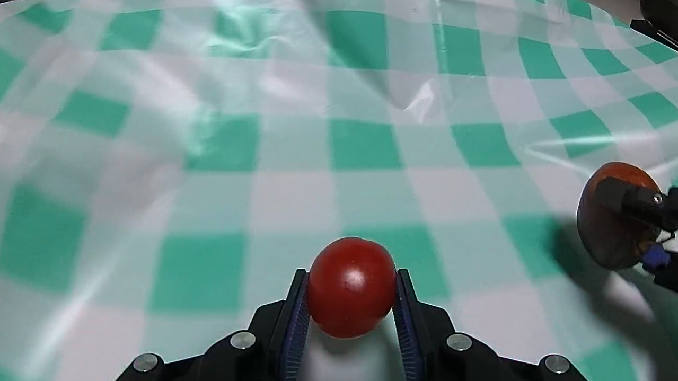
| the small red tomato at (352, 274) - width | 3.0 centimeters |
